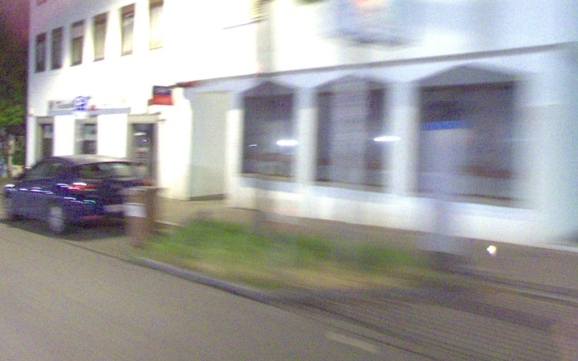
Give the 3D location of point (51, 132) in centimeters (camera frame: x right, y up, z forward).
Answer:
(-947, 192, 2074)

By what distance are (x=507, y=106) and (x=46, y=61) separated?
760 inches

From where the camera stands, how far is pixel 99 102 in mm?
17220

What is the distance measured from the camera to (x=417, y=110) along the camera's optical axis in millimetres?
8540

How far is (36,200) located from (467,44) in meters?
8.58

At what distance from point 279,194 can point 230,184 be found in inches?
153

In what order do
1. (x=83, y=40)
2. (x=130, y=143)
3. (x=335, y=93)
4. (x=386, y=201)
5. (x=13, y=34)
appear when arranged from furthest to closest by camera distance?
1. (x=13, y=34)
2. (x=83, y=40)
3. (x=130, y=143)
4. (x=335, y=93)
5. (x=386, y=201)

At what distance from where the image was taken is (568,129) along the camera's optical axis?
7.22 metres

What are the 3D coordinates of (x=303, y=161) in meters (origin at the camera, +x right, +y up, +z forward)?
(0.32, 0.39, 10.51)

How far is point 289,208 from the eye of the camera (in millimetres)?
11009

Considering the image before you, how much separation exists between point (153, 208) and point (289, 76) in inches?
168

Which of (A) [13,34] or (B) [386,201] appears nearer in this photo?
(B) [386,201]

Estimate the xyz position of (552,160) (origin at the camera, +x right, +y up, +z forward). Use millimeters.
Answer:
(3821, 275, 6871)

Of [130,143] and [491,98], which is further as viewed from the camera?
[130,143]

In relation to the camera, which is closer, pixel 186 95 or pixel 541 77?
pixel 541 77

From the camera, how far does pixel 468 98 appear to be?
821cm

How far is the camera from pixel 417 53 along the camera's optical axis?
25.7ft

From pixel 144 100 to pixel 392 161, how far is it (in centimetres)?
925

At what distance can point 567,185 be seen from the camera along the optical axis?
723 cm

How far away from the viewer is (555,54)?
672 cm

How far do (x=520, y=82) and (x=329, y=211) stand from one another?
449 cm

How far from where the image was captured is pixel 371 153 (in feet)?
31.2

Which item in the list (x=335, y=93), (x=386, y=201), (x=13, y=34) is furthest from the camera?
(x=13, y=34)
